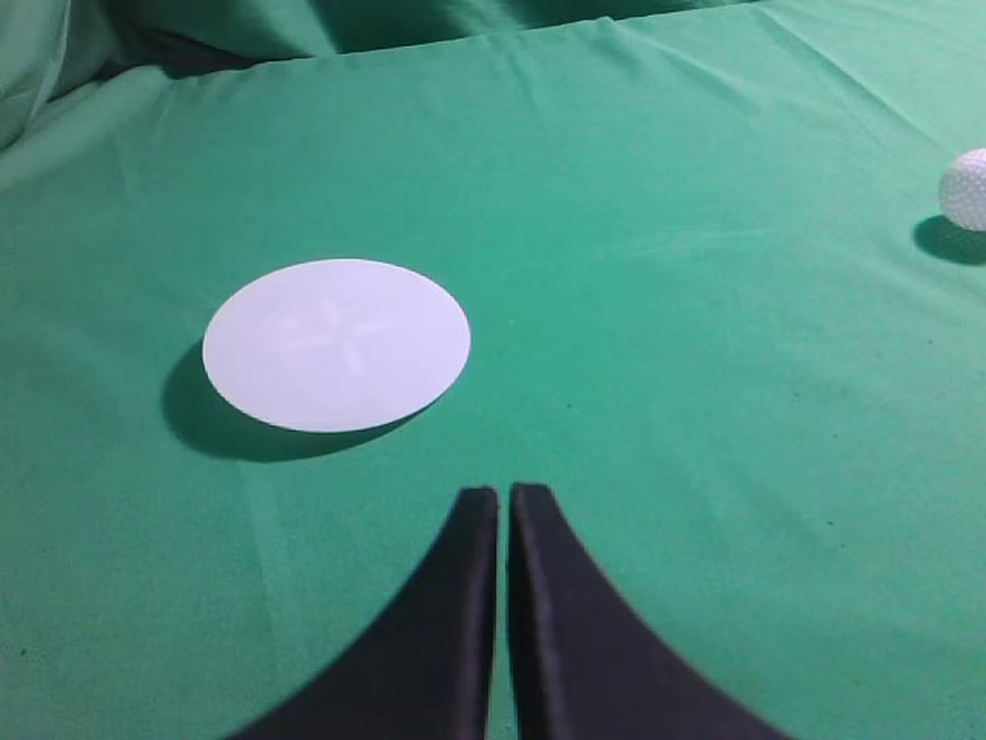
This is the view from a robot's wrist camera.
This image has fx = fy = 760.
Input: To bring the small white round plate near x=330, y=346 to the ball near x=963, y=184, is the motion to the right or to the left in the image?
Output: right
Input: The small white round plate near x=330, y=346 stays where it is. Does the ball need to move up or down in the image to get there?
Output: down
